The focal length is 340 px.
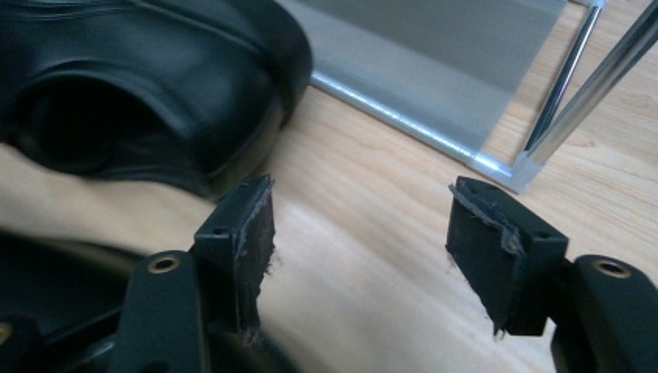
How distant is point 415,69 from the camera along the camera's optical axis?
0.851 ft

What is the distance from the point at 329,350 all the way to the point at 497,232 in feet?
0.345

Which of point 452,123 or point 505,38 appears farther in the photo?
point 505,38

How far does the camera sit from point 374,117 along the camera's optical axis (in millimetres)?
230

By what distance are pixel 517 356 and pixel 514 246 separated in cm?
11.6

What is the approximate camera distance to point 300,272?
170 mm

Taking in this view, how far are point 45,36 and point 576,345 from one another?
204 millimetres

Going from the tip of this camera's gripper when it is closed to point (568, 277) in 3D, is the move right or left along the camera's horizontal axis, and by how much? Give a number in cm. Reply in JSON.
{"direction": "right", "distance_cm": 3.8}

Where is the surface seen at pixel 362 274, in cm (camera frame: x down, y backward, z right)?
(4.5, -17.1, 1.7)

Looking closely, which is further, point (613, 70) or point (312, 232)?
point (312, 232)

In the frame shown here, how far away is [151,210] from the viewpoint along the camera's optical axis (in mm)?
185

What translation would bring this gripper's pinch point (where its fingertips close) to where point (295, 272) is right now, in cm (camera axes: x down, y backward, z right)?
(3.7, -5.8, -2.5)

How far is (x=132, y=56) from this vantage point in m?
0.142

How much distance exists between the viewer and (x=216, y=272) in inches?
2.79

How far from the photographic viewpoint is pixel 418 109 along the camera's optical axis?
235 millimetres

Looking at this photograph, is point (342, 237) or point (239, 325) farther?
point (342, 237)

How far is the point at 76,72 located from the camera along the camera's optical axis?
0.135 metres

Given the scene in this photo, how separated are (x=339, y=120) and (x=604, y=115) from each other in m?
0.195

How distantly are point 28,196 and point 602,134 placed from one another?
36.4cm

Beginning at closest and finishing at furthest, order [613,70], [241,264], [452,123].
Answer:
[241,264] → [613,70] → [452,123]

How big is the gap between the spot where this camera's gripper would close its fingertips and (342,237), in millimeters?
73

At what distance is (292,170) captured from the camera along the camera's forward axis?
204mm

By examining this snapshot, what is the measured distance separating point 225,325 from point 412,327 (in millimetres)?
111

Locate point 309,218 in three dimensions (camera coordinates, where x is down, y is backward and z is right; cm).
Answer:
(1.8, -18.7, -1.0)

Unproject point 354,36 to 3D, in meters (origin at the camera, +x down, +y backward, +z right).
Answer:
(-0.123, -0.278, 0.022)

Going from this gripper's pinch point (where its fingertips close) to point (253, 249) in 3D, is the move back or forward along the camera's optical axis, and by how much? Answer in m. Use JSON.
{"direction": "back", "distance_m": 0.028}

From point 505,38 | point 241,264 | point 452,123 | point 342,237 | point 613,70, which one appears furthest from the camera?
point 505,38
